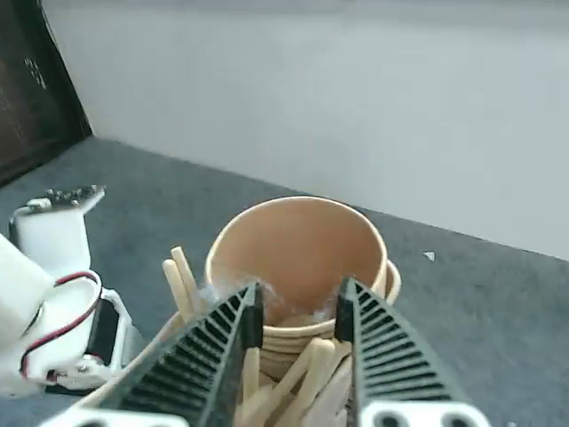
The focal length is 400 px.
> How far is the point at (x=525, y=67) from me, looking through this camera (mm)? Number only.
312
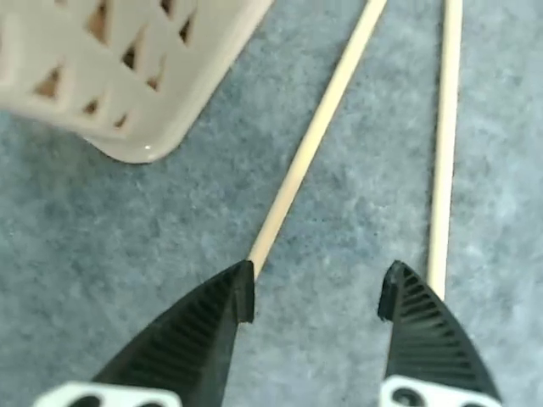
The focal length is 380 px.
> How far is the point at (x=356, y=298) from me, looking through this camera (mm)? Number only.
134
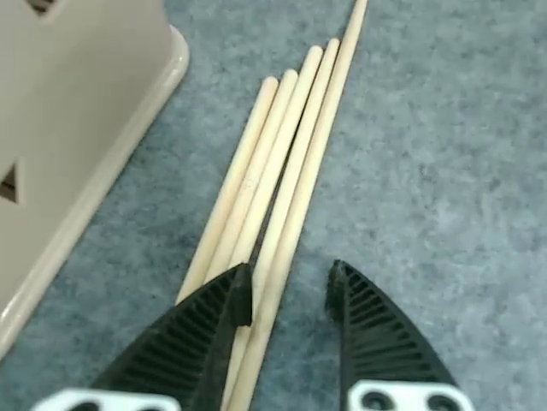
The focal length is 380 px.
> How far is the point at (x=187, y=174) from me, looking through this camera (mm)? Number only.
135
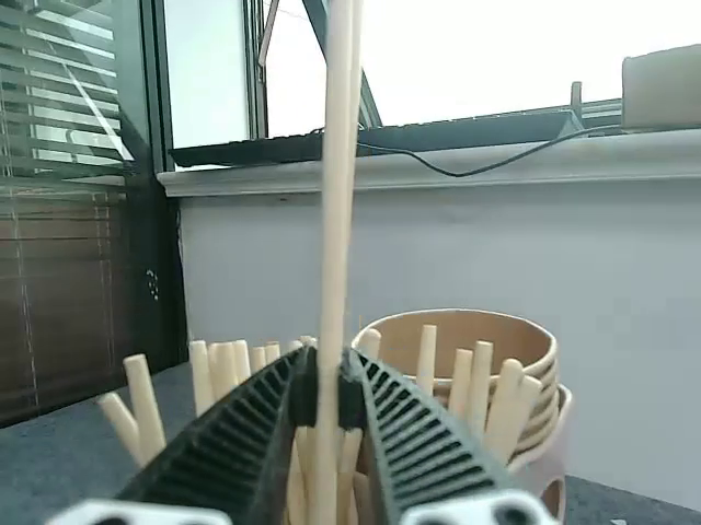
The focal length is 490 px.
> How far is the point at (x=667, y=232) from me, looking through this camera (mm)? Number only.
341
